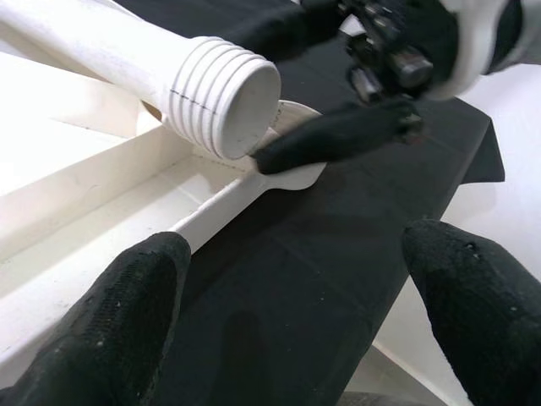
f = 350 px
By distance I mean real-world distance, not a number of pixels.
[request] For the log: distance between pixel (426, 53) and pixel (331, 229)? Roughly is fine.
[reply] That's roughly 14cm.
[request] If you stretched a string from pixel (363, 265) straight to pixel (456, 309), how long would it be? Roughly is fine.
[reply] Estimated: 17cm.
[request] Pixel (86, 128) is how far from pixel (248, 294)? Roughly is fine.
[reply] It comes to 15cm.
